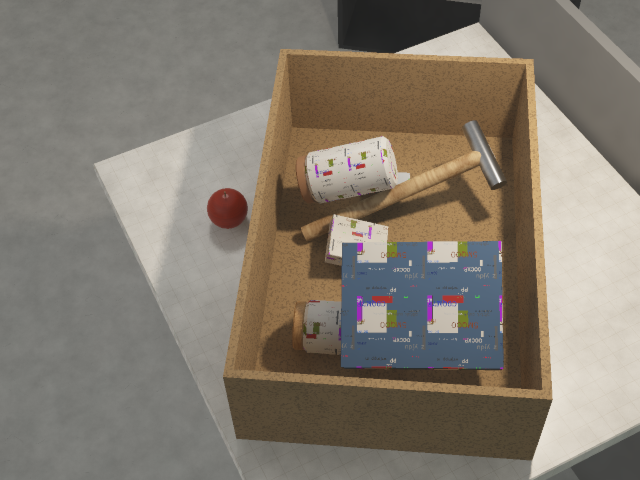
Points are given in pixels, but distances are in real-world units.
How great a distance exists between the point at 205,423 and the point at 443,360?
120.8 cm

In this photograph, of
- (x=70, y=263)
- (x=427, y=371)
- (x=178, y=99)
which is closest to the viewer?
(x=427, y=371)

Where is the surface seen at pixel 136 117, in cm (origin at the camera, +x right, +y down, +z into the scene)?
(-56.5, -37.7, 300.0)

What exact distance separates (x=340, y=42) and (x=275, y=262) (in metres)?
1.77

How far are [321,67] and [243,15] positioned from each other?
179.6 centimetres

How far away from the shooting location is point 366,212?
1.51 metres

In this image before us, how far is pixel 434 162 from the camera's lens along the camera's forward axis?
1626 mm

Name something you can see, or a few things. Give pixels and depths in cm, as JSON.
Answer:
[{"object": "hammer", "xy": [422, 182], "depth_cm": 149.6}]

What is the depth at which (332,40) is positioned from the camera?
319.0cm

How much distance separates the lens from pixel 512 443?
4.156 feet

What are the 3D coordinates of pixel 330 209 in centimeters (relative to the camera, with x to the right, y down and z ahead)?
(1.7, -4.9, 157.1)

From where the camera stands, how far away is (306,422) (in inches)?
50.17

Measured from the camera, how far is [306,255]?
4.974ft

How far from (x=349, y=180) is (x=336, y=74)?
218 mm

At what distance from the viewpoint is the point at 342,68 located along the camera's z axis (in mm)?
1566

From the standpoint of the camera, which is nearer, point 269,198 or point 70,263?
point 269,198

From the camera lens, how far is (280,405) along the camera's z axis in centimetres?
124.3

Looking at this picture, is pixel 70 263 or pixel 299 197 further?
pixel 70 263
